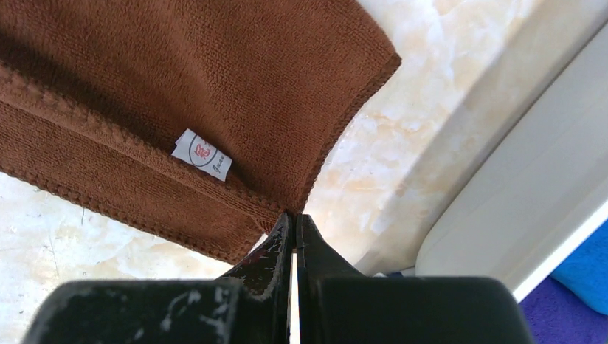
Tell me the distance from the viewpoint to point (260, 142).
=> Around 15.7 cm.
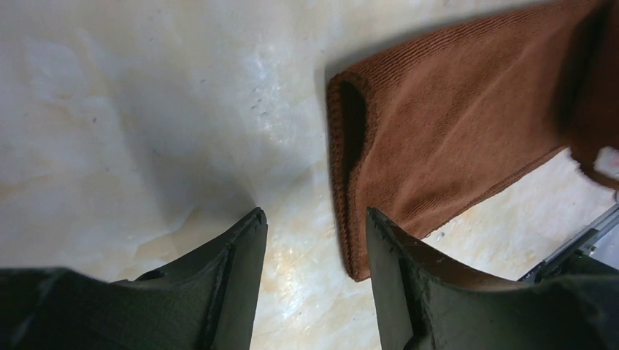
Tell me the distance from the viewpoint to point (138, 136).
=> Around 11.0 cm.
